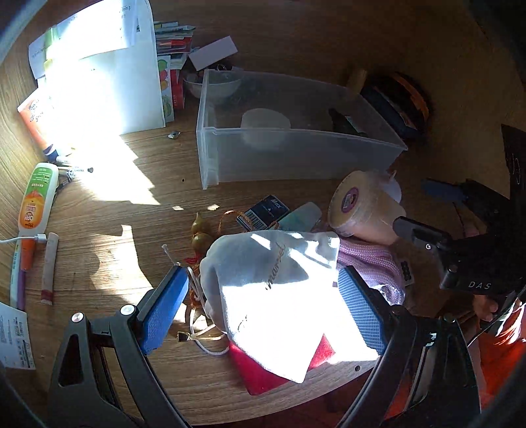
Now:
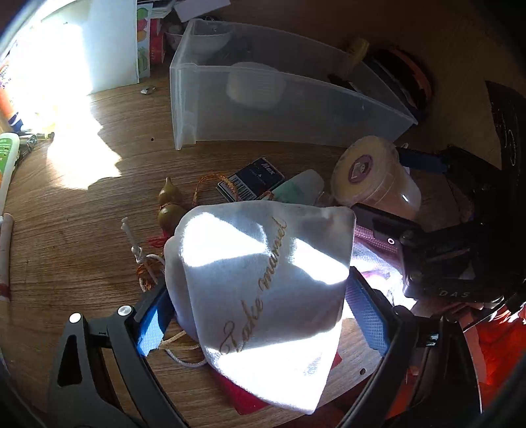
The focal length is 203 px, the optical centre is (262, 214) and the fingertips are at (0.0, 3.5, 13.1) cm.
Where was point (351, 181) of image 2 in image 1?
[343, 210]
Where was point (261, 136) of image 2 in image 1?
[271, 176]
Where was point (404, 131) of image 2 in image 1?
[395, 158]
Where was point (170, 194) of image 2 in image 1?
[200, 225]
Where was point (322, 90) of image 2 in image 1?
[321, 138]
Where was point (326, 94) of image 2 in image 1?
[324, 140]
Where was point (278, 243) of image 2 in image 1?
[278, 260]
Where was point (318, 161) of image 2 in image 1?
[320, 193]
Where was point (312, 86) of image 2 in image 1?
[312, 136]
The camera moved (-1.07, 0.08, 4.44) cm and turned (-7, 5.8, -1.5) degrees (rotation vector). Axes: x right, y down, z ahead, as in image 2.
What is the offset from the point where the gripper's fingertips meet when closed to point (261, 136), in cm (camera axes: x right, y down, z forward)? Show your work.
Same point in image 1: (271, 176)
Lens distortion: too large to triangulate
Estimated depth ≈ 17.2 cm
Right of the camera ≈ -0.1 cm
Down from the camera ≈ -7.0 cm
From the fingertips = (right, down, depth) - fingertips = (-0.1, -7.0, 17.2) - (0.0, 3.5, 13.1) = (-0.1, -10.5, 4.1) cm
Between the fingers? no
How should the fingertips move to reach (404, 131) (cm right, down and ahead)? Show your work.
Same point in image 1: (395, 158)
Lens distortion: too large to triangulate
Estimated depth ≈ 18.4 cm
Right of the camera ≈ 17.0 cm
Down from the camera ≈ -9.9 cm
From the fingertips = (right, down, depth) - fingertips = (17.0, -9.9, 18.4) - (0.0, 3.5, 13.1) = (17.0, -13.4, 5.3) cm
Between the fingers? no
